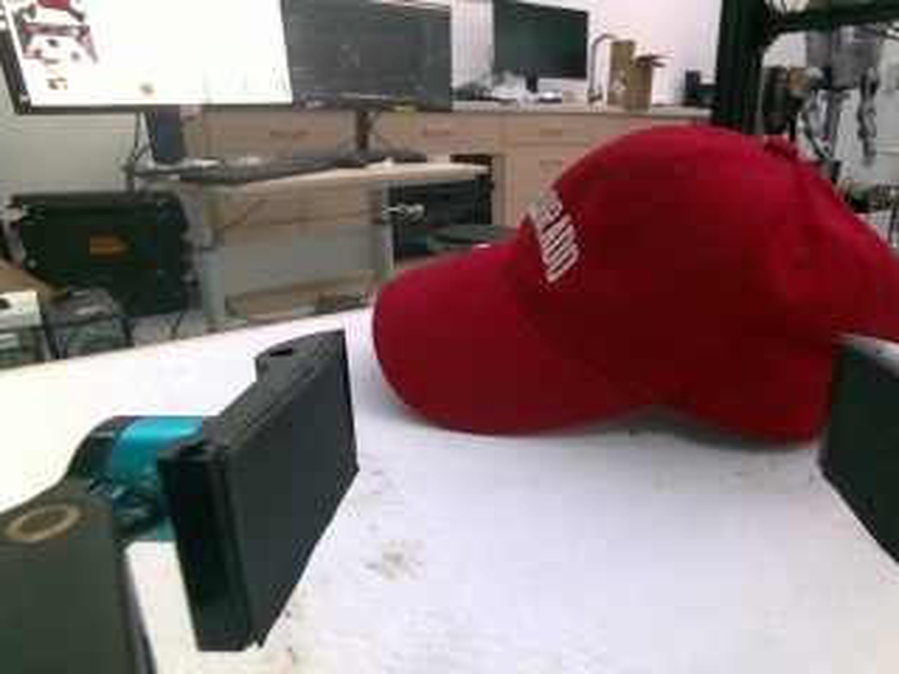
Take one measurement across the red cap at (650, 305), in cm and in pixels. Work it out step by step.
Real size ≈ 12.0 cm
Endpoints: (648, 405), (656, 127)
Size in the image = √((656 - 648)² + (405 - 127)²) = 278 px
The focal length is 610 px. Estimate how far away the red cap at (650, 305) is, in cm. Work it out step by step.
Depth = focal length × real size / size in the image = 610 × 12.0 / 278 = 26.3 cm
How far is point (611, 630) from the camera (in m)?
0.17
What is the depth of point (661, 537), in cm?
20.5
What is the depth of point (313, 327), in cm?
42.4
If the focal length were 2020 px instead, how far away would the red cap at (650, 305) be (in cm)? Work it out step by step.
Depth = focal length × real size / size in the image = 2020 × 12.0 / 278 = 87.2 cm
